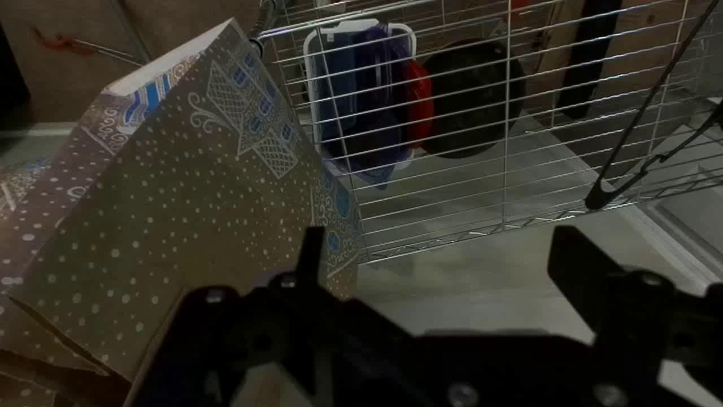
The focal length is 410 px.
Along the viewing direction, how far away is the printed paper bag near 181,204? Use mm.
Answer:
Roughly 305mm.
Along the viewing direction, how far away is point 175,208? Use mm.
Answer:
Roughly 298mm.
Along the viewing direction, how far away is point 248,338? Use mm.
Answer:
Roughly 113mm.
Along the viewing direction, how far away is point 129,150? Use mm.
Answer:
Roughly 277mm.
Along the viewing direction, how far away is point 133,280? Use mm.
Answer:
Roughly 258mm.
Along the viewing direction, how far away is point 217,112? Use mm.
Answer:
Roughly 368mm.
